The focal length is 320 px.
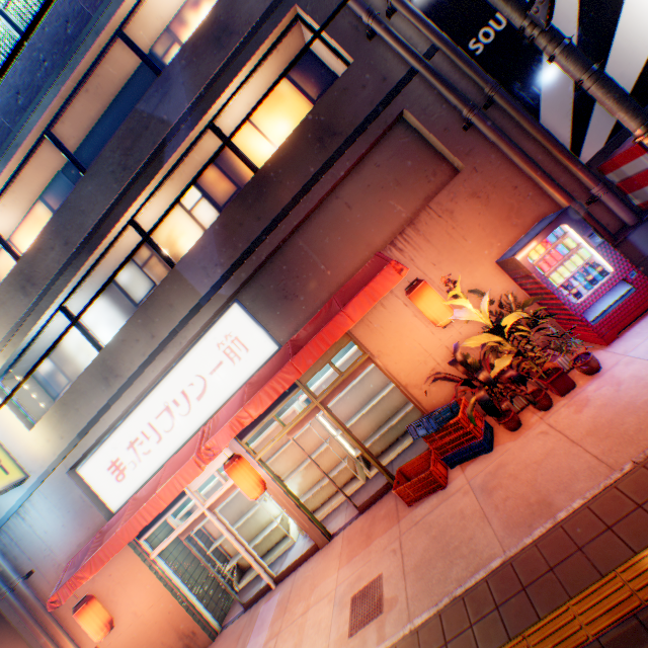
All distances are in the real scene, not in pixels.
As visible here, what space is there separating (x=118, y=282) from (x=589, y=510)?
10.2 metres

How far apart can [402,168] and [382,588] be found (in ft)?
24.1

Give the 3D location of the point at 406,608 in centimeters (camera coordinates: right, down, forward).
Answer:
(107, 368, 420)

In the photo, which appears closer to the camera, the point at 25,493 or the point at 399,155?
the point at 399,155

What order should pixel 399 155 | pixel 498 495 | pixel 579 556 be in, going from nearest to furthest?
pixel 579 556
pixel 498 495
pixel 399 155

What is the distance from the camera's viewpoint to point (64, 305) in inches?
310

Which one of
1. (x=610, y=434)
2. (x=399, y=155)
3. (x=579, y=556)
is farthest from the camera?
(x=399, y=155)

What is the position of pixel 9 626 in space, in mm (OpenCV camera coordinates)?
(-14244, 13693, 14680)

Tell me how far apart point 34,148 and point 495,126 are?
33.2 ft

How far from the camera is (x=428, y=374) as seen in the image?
650 cm

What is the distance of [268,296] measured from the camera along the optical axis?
7.18m

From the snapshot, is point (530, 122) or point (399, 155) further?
point (399, 155)

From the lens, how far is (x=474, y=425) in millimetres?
5266

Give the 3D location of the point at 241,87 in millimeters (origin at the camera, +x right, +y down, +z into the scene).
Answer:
(-1745, -4999, 6852)

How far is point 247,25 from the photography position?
6.56m

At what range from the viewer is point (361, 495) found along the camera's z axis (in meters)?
7.77

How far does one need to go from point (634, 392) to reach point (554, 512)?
6.25 ft

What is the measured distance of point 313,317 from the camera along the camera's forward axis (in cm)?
655

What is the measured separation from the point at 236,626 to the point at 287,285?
25.8 ft

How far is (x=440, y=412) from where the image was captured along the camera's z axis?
18.2ft

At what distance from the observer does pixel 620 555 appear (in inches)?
113

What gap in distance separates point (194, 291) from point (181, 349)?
1.39 m

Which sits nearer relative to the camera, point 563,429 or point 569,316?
point 563,429
